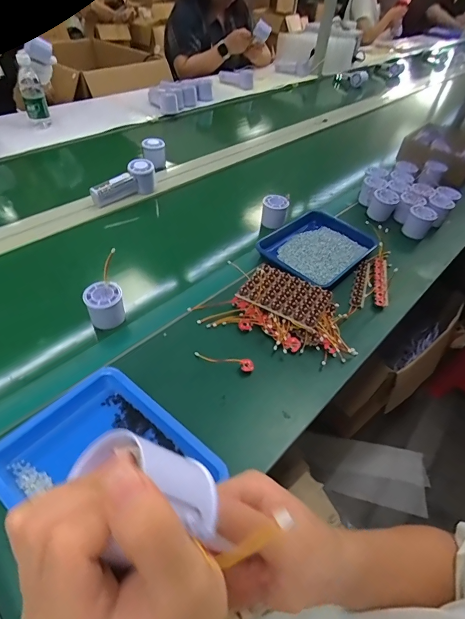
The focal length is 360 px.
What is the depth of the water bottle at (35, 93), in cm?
103.4
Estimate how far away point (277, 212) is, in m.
0.771
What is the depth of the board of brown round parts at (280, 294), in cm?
59.3
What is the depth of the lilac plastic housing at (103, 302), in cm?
56.4
